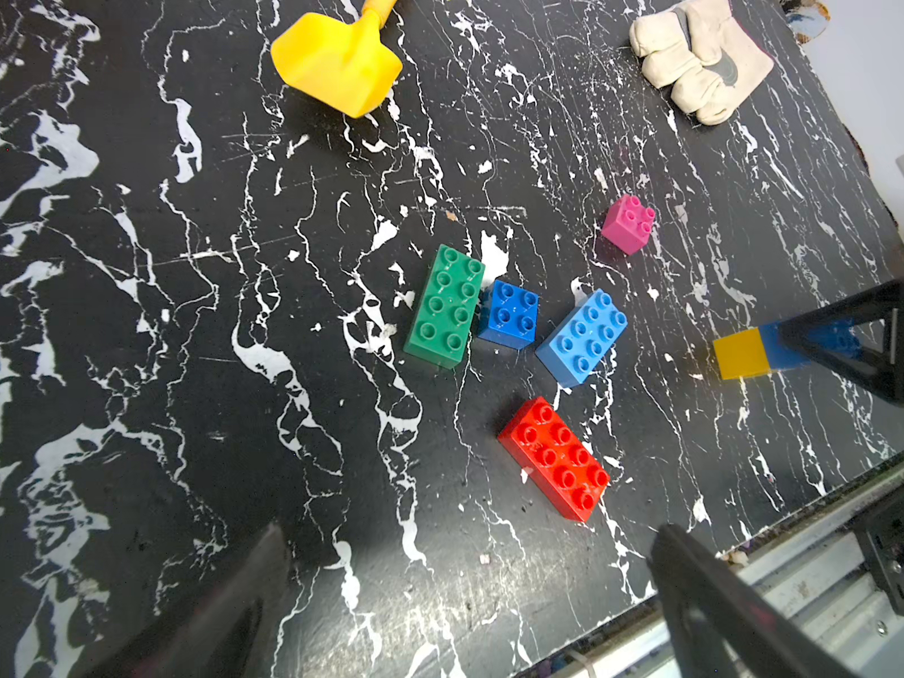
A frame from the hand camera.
If the pink brick near (628, 222) stays put and the green brick near (436, 340) is nudged sideways toward it, is the green brick near (436, 340) nudged left or right? Right
To bring the yellow brick near (741, 354) toward the blue brick near (587, 333), should the gripper drag it leftward in the image? Yes
Using only one horizontal arrow key, which one, right or left, walks a crosshair from the pink brick near (628, 222) onto the green brick near (436, 340)? Left
If this image were projected onto a see-through screen, is the yellow brick near (741, 354) on the right or left for viewers behind the screen? Left
